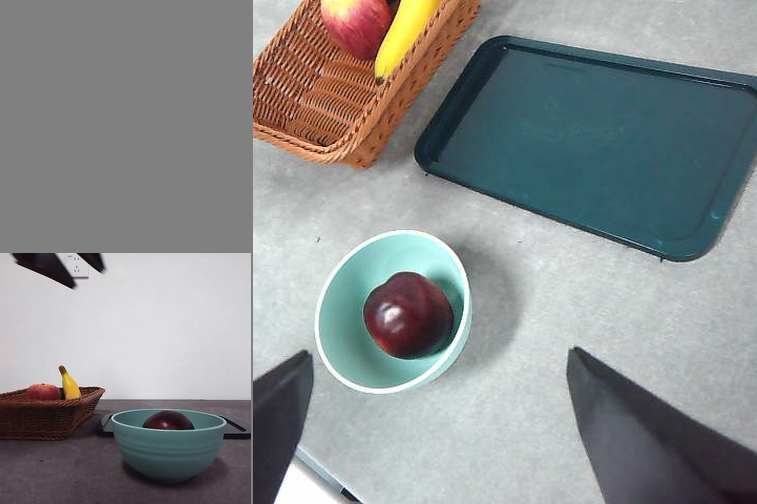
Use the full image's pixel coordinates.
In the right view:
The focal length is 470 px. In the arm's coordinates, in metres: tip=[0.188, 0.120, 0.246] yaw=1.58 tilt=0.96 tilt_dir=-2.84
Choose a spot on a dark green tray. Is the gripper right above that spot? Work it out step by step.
Dark green tray: at (599, 137)
Where the gripper would land: (573, 461)
Error right in the picture: about 0.056 m
Error up in the picture: about 0.241 m
Picture right, in the arm's axes = (cos(yaw), sin(yaw)) = (cos(1.58), sin(1.58)) = (-0.009, 1.000)
Picture up, in the arm's axes = (-sin(yaw), cos(yaw)) = (-1.000, -0.009)
Move = error right * picture right + error up * picture up = 0.056 * (-0.009, 1.000) + 0.241 * (-1.000, -0.009) = (-0.242, 0.054) m
New position = tip + move = (0.188, 0.120) + (-0.242, 0.054) = (-0.054, 0.174) m
Length of the move = sqrt((-0.242)^2 + 0.054^2) = 0.248 m
Lined up (within 0.02 m)? 0.248 >= 0.02, so no
